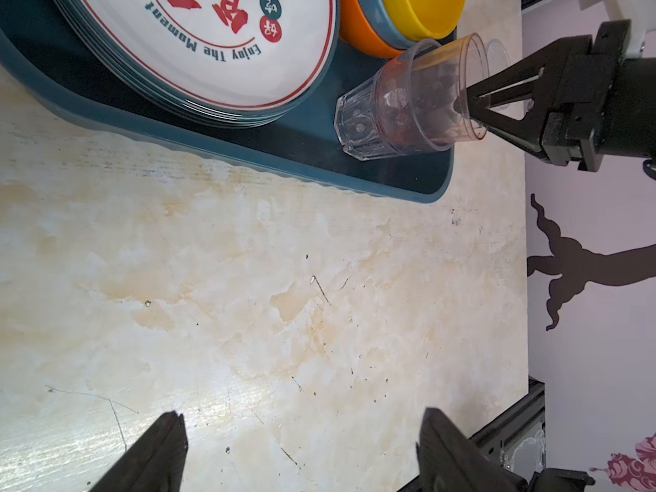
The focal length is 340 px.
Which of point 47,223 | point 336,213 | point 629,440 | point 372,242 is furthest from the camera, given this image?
point 629,440

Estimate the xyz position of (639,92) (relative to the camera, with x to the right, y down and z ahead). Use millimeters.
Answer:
(188, -87, 221)

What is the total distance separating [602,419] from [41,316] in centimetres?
85.9

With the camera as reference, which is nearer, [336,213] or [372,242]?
[336,213]

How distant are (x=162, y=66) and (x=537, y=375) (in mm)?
836

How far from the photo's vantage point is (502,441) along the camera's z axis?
0.570 m

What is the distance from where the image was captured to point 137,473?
6.7 cm

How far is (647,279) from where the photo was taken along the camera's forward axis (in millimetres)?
614

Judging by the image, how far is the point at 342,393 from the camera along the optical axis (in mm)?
338

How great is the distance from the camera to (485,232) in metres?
0.556

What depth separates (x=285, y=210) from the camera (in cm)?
29.1

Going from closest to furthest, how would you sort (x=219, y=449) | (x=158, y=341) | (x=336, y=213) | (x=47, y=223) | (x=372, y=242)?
1. (x=47, y=223)
2. (x=158, y=341)
3. (x=219, y=449)
4. (x=336, y=213)
5. (x=372, y=242)

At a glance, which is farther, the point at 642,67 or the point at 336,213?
the point at 336,213

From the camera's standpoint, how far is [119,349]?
20.2 cm

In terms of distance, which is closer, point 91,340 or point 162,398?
point 91,340

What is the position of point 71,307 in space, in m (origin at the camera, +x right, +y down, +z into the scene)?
(-0.152, 0.034, 0.185)

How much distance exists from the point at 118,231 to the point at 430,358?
38.8 cm

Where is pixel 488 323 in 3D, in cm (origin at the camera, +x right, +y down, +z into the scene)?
(25.2, 11.4, 56.2)

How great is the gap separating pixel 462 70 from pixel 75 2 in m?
0.235

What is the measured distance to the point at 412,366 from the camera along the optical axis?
0.421 meters

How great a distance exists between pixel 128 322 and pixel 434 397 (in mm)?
389

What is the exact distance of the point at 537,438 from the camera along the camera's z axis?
694mm

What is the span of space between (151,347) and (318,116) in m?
0.231
